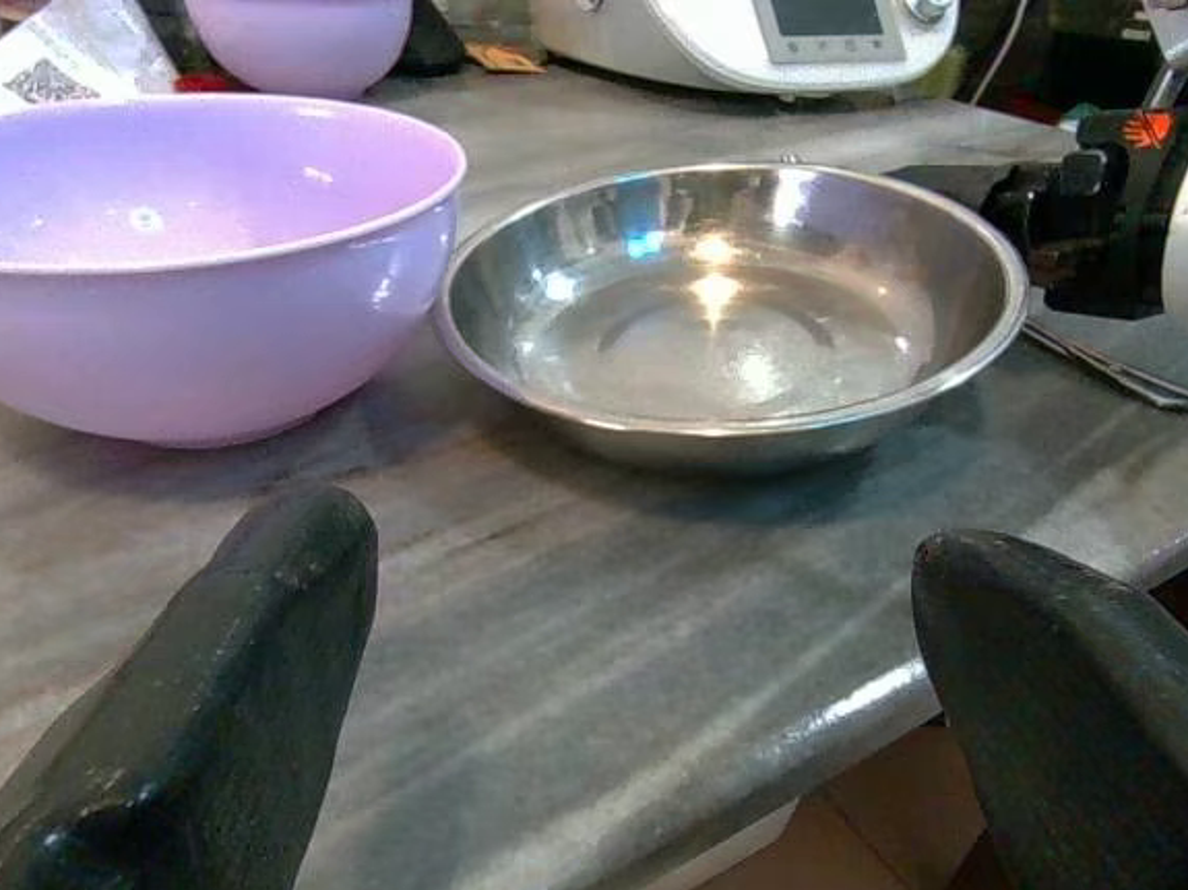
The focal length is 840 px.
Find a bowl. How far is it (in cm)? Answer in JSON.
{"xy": [738, 319], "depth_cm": 27.7}
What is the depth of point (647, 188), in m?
0.286
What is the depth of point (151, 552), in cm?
18.4
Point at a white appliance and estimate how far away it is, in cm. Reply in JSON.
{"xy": [757, 46], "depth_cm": 53.7}
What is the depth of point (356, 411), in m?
0.232
